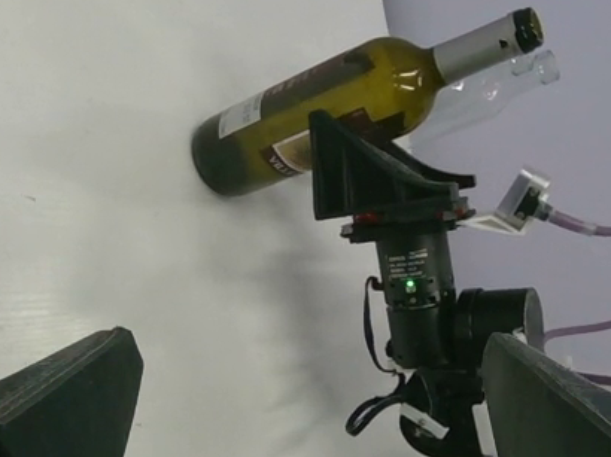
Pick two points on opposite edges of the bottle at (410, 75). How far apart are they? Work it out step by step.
Physical span ~ 28.7 cm
Opposite edges: (200, 173), (537, 17)
Apparent span = sqrt((537 - 200)**2 + (173 - 17)**2) = 371 px
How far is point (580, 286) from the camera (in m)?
0.840
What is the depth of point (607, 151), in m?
0.824
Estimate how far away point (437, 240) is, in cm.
48.4
